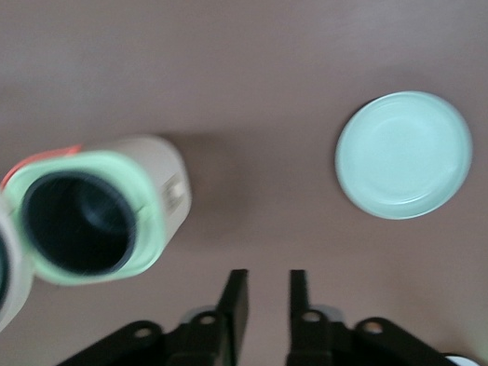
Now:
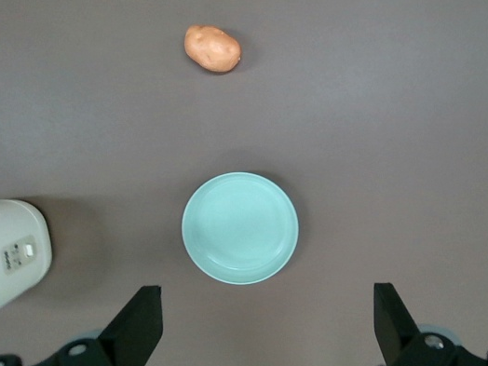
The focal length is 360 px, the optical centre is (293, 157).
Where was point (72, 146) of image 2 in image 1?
[203, 72]
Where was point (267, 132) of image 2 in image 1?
[434, 44]
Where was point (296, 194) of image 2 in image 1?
[464, 116]
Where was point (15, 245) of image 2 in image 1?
[169, 184]
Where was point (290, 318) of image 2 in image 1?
[447, 253]
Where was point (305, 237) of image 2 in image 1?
[470, 164]
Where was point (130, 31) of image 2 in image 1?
out of view
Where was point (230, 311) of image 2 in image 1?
[383, 248]
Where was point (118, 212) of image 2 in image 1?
[259, 146]
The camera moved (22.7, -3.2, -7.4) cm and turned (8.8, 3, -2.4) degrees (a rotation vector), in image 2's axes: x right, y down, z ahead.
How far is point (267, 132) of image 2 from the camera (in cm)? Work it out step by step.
Same point in image 1: (434, 44)
Lens distortion: small
With the camera's turn undone = (434, 44) rotated by (-8.8, -3, 2.4) degrees = (412, 109)
Disparity in x = 412 - 267 = 145 px
Pixels from centre = 412 - 293 = 119 px
Depth = (focal length * move right - pixels from centre * move ahead) / disparity = (360 * 22.7 - 119 * (-7.4)) / 145 = (8172 - (-880.6)) / 145 = 9052.6 / 145 = 62.4 cm
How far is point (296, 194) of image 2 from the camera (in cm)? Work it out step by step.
Same point in image 1: (464, 116)
Lens distortion: small
With the camera's turn undone = (464, 116) rotated by (-8.8, -3, 2.4) degrees = (441, 178)
Disparity in x = 441 - 296 = 145 px
Pixels from centre = 441 - 293 = 148 px
Depth = (focal length * move right - pixels from centre * move ahead) / disparity = (360 * 22.7 - 148 * (-7.4)) / 145 = (8172 - (-1095.2)) / 145 = 9267.2 / 145 = 63.9 cm
